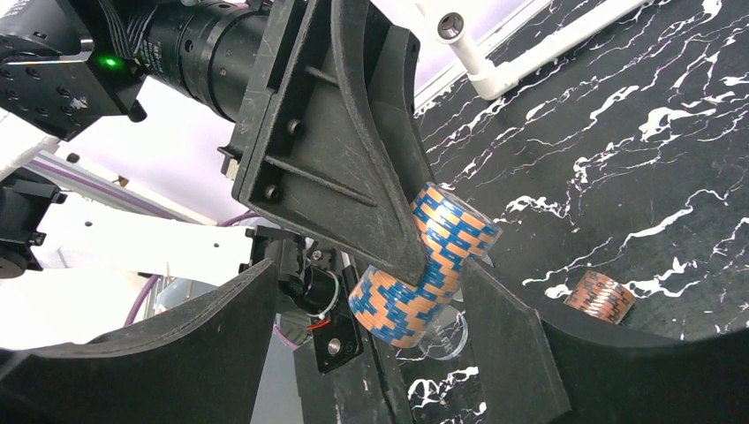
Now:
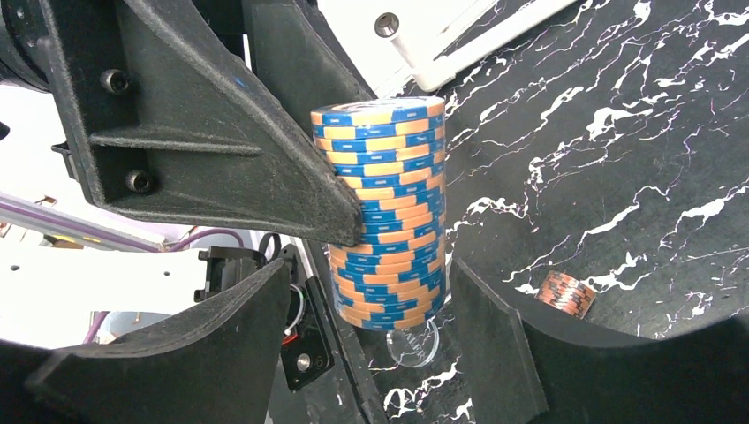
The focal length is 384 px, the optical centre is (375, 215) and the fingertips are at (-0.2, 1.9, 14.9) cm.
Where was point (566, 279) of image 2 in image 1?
[603, 279]
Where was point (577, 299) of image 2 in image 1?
[613, 300]
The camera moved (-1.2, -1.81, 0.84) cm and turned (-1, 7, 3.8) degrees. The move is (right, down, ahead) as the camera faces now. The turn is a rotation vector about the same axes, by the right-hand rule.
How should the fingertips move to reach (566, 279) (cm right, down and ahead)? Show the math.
Match in image 1: (603, 279)
Lens distortion: small
Without the rotation = (603, 279) rotated by (1, -7, -3.8) degrees = (546, 256)
Shift in y = 256 - 279 = -23 px
Pixels from centre = 256 - 215 = 41 px
Depth = (focal length · move down - pixels from centre · move ahead) / shift = (384 · (-1.81) - 41 · 0.84) / (-23) = (-695.04 - 34.44) / (-23) = -729.48 / (-23) = 31.7 cm
Right of the camera = (x - centre x) · depth / focal length = (566 - 375) · 31.7 / 384 = 15.8 cm
Down from the camera = (y - centre y) · depth / focal length = (279 - 215) · 31.7 / 384 = 5.3 cm
Offset = (right, down, depth) - fingertips = (15.8, 5.3, 31.7) - (-0.2, 1.9, 14.9) = (16.0, 3.4, 16.8) cm
Would the fingertips close on that exact spot? no
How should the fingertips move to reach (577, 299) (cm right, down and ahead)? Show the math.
Match in image 1: (613, 300)
Lens distortion: small
Without the rotation = (613, 300) rotated by (1, -7, -3.8) degrees = (556, 274)
Shift in y = 274 - 299 = -25 px
Pixels from centre = 274 - 215 = 59 px
Depth = (focal length · move down - pixels from centre · move ahead) / shift = (384 · (-1.81) - 59 · 0.84) / (-25) = (-695.04 - 49.56) / (-25) = -744.6 / (-25) = 29.8 cm
Right of the camera = (x - centre x) · depth / focal length = (577 - 375) · 29.8 / 384 = 15.7 cm
Down from the camera = (y - centre y) · depth / focal length = (299 - 215) · 29.8 / 384 = 6.5 cm
Offset = (right, down, depth) - fingertips = (15.7, 6.5, 29.8) - (-0.2, 1.9, 14.9) = (15.9, 4.6, 14.9) cm
Would the fingertips close on that exact spot? no
